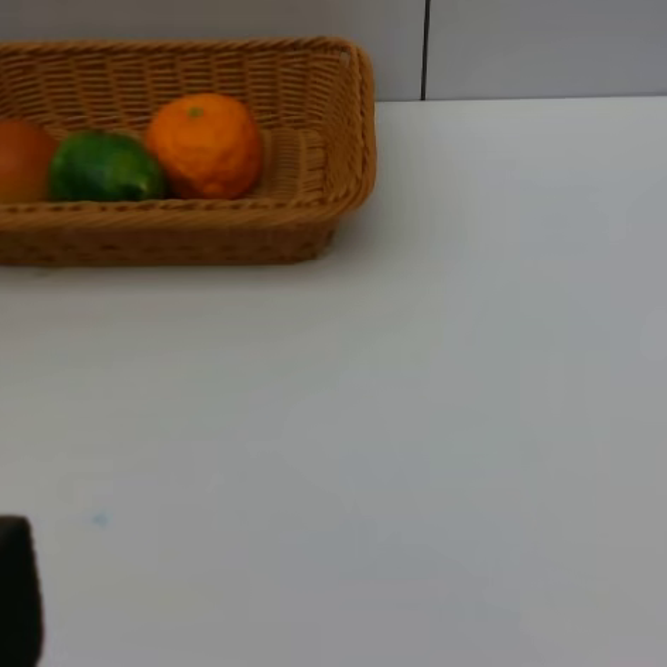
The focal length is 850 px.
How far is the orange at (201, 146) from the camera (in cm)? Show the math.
Physical span ~ 7.6 cm
Opposite edges: (147, 146), (262, 146)
Apparent span = 262 - 147 = 115 px
Distance = focal length * physical span / apparent span = 850 * 7.6 / 115 = 56.2 cm
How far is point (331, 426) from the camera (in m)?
0.47
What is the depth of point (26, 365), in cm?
50.2
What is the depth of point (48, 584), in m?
0.41
